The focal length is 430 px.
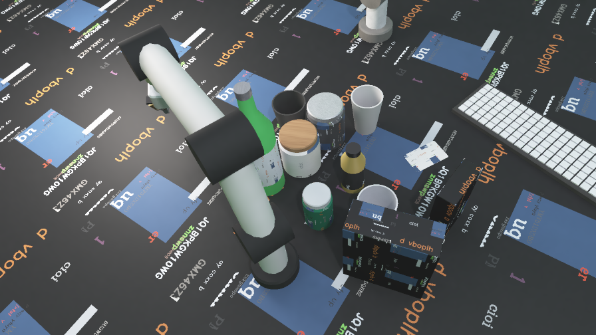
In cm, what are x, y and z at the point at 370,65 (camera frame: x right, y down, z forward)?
(19.6, -27.7, 115.7)

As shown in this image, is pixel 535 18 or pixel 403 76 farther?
pixel 535 18

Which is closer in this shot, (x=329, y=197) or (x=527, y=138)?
(x=329, y=197)

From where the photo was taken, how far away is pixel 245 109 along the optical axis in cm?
75.2

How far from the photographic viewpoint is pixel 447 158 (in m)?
0.966

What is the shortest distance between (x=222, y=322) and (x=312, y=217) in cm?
26.2

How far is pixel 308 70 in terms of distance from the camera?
3.830ft

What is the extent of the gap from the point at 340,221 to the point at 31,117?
2.935ft

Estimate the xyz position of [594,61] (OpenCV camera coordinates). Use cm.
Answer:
(75.6, -27.1, 108.8)

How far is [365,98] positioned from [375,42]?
28.1 centimetres

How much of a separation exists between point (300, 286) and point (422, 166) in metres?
0.384

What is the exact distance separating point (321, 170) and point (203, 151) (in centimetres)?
47.4

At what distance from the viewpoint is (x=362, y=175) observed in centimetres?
89.0

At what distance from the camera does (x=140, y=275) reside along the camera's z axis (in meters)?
0.877

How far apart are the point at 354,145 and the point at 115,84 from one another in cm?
75.3

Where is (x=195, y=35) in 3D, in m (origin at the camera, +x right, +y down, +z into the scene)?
(-0.311, -0.402, 1.300)

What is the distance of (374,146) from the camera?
1004 millimetres

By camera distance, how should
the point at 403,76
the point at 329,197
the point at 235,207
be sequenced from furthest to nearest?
the point at 403,76 → the point at 329,197 → the point at 235,207

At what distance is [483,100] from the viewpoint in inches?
40.53

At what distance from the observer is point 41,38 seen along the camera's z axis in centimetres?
136.7

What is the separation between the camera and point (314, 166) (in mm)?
947

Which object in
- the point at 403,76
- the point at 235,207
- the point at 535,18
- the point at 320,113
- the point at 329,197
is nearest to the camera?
the point at 235,207

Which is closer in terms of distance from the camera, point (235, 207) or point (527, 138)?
point (235, 207)
